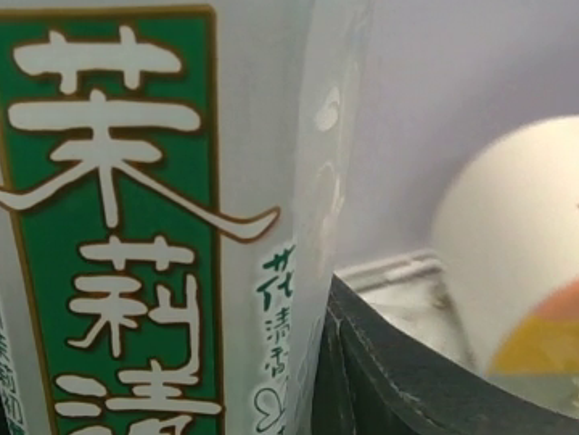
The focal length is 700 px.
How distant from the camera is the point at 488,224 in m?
0.645

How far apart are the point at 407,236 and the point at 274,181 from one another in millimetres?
767

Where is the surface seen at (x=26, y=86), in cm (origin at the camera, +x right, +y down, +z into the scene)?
(-2.3, -1.1, 5.8)

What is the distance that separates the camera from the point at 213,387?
3.07 inches

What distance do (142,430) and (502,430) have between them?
39 millimetres

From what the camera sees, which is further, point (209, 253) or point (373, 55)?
point (373, 55)

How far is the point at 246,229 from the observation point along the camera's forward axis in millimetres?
69

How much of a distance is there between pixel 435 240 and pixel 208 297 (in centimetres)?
69.1

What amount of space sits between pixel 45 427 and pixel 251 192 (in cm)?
3.8

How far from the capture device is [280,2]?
60mm

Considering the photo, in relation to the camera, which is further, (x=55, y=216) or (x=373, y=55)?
(x=373, y=55)

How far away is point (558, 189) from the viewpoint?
1.991ft

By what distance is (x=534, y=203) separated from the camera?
0.611m

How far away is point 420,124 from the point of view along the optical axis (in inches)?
26.61

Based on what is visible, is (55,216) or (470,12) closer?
(55,216)

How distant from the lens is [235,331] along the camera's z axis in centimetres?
7.5

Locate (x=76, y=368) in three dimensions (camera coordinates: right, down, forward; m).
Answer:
(-0.023, 0.016, 0.074)
